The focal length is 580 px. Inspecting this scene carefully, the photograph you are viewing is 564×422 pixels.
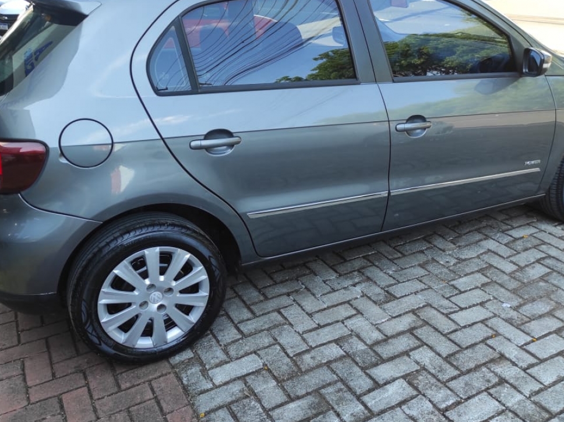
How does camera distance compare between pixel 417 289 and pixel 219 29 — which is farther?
pixel 417 289

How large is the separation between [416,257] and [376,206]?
2.23 ft

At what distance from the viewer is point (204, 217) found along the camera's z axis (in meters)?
2.95

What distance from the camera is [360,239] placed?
132 inches

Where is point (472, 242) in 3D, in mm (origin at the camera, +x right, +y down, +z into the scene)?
(1279, 209, 3886)

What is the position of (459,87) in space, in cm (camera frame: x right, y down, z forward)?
(100, -70, 324)

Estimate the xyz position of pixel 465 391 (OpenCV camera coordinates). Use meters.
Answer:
(0.82, 0.81, 2.61)

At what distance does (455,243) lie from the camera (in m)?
3.88

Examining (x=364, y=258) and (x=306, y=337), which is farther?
(x=364, y=258)

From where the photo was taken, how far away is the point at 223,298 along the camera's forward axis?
2976 millimetres

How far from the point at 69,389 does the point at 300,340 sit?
1124mm

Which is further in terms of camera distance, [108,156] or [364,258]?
[364,258]

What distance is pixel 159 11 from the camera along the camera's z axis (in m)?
2.63

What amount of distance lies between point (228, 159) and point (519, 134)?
6.14 ft

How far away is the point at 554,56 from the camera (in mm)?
3650

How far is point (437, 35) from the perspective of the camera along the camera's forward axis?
328 centimetres

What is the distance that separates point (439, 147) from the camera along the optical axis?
10.6 ft

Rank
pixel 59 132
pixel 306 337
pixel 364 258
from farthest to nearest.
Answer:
pixel 364 258 > pixel 306 337 > pixel 59 132

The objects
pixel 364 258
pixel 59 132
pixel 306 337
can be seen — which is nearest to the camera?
pixel 59 132

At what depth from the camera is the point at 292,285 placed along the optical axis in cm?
349

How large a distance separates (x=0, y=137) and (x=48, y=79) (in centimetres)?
32

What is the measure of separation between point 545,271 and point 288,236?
163 cm

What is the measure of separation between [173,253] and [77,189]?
20.9 inches
